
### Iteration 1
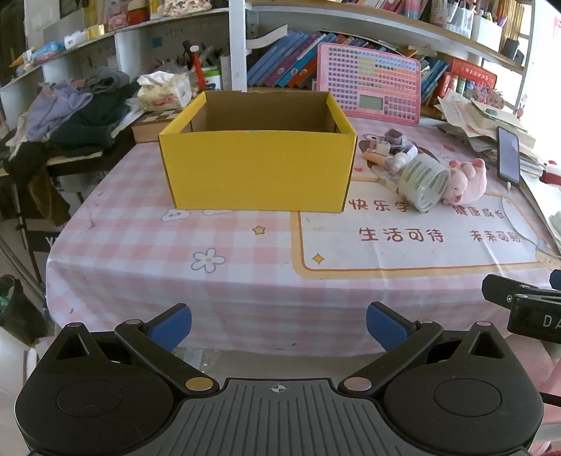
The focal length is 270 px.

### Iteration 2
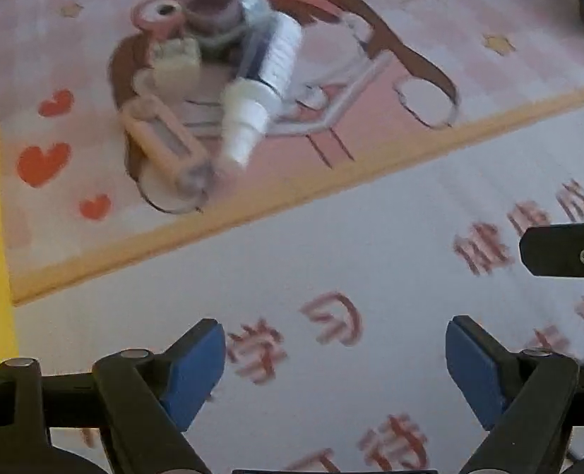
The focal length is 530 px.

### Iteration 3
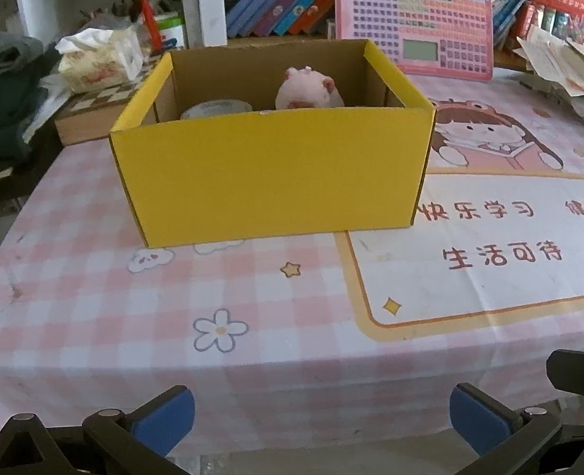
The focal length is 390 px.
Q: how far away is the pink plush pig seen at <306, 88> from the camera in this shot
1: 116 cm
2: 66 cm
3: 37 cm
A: 3
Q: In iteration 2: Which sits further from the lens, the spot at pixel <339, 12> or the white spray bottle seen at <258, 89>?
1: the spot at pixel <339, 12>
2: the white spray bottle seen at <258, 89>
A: 1
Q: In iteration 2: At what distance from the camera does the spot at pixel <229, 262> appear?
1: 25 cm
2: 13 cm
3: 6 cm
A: 1
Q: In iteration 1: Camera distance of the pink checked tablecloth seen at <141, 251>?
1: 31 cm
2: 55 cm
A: 1
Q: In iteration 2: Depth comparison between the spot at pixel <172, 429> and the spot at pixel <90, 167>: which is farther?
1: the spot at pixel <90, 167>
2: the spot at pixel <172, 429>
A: 1
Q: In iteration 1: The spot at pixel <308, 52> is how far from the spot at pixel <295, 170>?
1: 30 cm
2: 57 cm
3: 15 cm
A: 2
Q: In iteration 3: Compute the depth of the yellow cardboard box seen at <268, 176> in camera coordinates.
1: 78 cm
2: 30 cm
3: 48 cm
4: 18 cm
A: 2
